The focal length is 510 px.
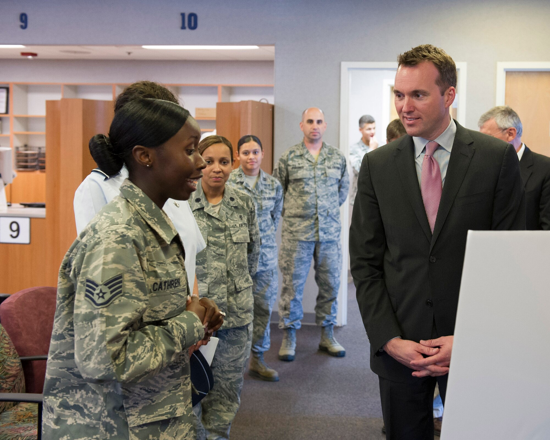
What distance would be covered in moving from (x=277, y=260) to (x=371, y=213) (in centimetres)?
229

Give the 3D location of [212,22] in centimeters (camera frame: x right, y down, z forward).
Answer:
(-59, -186, 479)

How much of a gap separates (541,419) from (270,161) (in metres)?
4.08

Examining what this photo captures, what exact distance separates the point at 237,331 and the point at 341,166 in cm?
226

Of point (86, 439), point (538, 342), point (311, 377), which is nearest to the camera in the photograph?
point (538, 342)

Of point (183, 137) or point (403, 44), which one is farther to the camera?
point (403, 44)

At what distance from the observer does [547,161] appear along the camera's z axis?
2.79m

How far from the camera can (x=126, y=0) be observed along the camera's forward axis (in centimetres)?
484

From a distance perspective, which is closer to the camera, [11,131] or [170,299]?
[170,299]

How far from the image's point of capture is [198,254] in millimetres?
2400

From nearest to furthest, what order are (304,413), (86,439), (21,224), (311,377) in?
(86,439) → (304,413) → (311,377) → (21,224)

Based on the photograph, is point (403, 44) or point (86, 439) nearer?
point (86, 439)

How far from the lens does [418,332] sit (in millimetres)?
1473

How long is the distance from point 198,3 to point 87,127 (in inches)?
62.8

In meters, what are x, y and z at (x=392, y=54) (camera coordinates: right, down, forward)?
(1.07, -1.51, 4.62)

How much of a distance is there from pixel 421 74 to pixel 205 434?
6.14ft

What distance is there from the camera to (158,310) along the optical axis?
108 centimetres

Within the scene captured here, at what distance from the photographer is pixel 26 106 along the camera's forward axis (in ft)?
28.8

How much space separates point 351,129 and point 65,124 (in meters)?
4.57

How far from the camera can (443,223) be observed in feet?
4.66

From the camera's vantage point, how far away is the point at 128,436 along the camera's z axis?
1.04m

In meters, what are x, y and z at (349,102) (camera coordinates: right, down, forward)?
(0.68, -1.07, 4.64)

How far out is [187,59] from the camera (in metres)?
8.25
